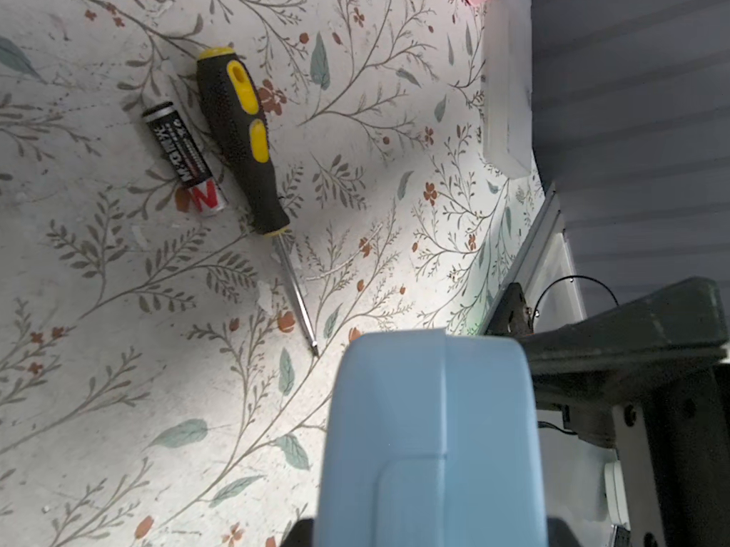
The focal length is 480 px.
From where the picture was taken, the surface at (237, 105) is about 8.7 inches away.
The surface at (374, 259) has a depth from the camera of 12.8 inches.
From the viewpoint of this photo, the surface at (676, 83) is 19.3 inches away.
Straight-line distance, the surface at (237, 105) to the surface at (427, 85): 8.4 inches.
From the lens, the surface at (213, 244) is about 9.3 inches away.
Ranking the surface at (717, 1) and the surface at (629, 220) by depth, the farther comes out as the surface at (629, 220).
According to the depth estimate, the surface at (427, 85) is 15.3 inches from the camera.
